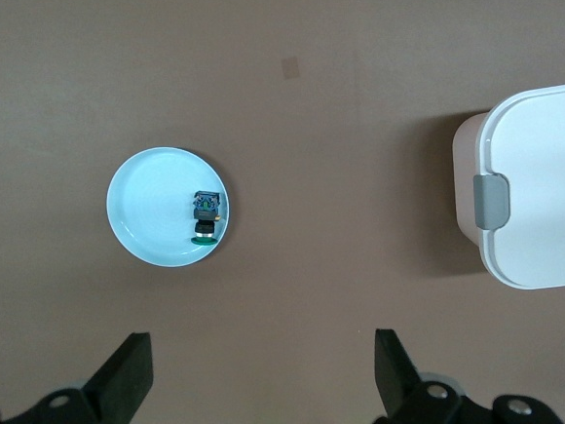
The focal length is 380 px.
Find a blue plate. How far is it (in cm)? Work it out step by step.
Location: (153, 187)
Edge pixels: (168, 147), (168, 266)
Size in pixels = 266 - 147 = 119 px
Real size ≈ 18.4 cm
Distance = focal length * real size / size in pixels = 380 * 18.4 / 119 = 58.8 cm
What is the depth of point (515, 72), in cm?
55.4
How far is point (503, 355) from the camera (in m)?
0.629
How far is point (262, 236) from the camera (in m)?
0.595
